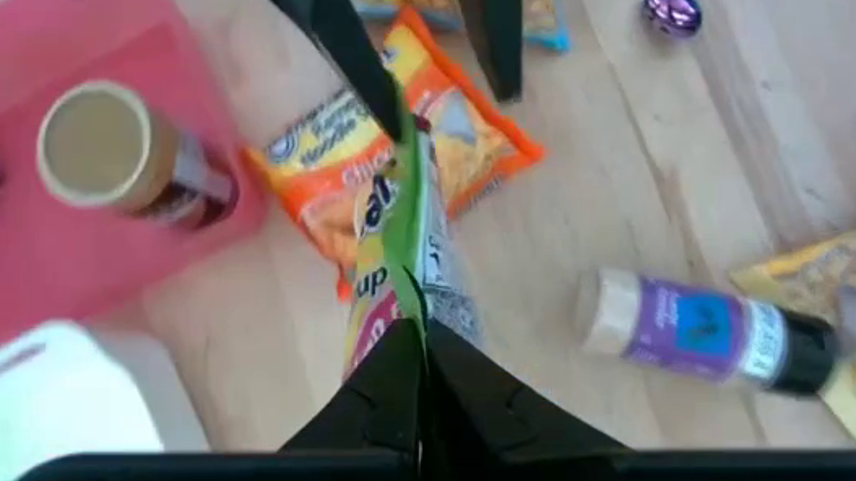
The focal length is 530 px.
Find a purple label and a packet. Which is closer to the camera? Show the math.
Purple label: at (687, 335), depth: about 25.4 cm
Packet: at (319, 164), depth: about 30.0 cm
Compare the depths: 25.4 < 30.0
Closer: purple label
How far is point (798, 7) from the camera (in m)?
0.305
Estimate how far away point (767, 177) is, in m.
0.299
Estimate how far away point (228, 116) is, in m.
0.329
